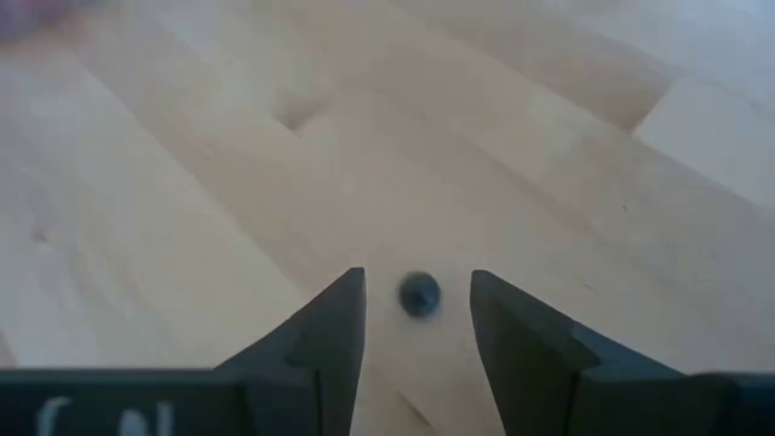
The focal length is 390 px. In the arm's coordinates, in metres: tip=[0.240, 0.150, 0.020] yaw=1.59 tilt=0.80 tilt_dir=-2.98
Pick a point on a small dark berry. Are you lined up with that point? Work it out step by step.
Small dark berry: at (420, 294)
Spot straight below the gripper: (433, 315)
Error right in the image ≈ -0.004 m
Error up in the image ≈ 0.008 m
Image right, in the arm's axes = (cos(yaw), sin(yaw)) = (cos(1.59), sin(1.59)) = (-0.019, 1.000)
Image up, in the arm's axes = (-sin(yaw), cos(yaw)) = (-1.000, -0.019)
Move = error right × image right + error up × image up = -0.004 × (-0.019, 1.000) + 0.008 × (-1.000, -0.019) = (-0.008, -0.004) m
New position = tip + move = (0.240, 0.150) + (-0.008, -0.004) = (0.232, 0.146) m
Distance to move = √((-0.008)² + (-0.004)²) = 0.009 m
Lined up (within 0.02 m)? 0.009 < 0.02, so yes
